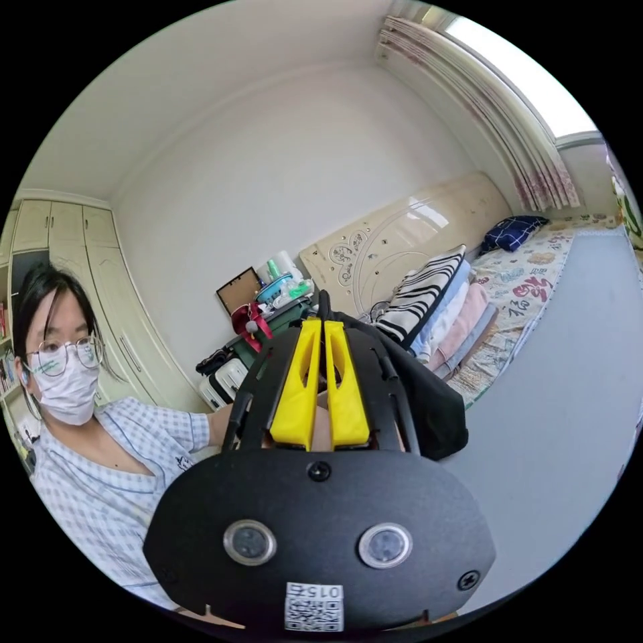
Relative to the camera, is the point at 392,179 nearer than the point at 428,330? no
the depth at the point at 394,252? approx. 1.67 metres
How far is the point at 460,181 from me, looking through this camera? approx. 1.54 metres
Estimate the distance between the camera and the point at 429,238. approx. 1.63 metres
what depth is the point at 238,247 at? approx. 1.81 metres
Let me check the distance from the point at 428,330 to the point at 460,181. approx. 2.48 metres
